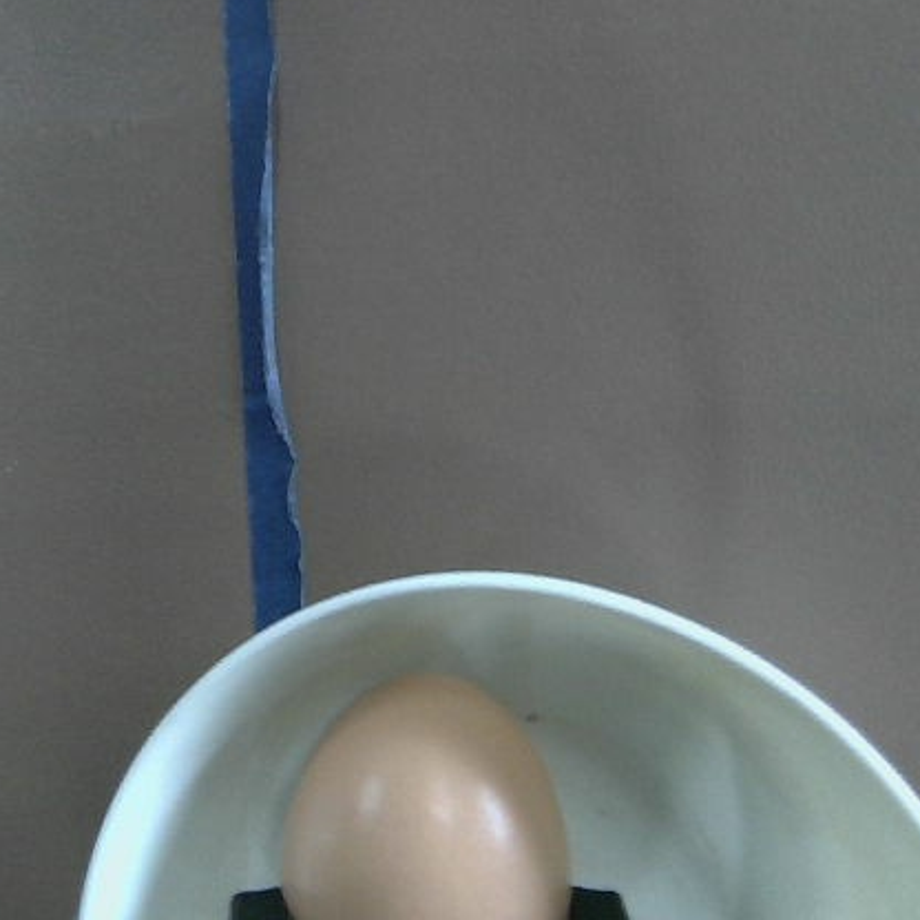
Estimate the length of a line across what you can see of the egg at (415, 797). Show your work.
Real span ≈ 3.9 cm
Endpoints: (295, 797), (553, 797)
Span in the image = 553 - 295 = 258 px
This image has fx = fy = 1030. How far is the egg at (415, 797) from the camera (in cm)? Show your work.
Depth = focal length × real span / span in the image = 1030 × 3.9 / 258 = 15.6 cm
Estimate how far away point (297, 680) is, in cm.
15.7
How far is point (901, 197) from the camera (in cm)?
16.5
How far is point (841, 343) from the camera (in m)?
0.167
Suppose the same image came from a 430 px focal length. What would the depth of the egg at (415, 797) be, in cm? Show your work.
Depth = focal length × real span / span in the image = 430 × 3.9 / 258 = 6.5 cm
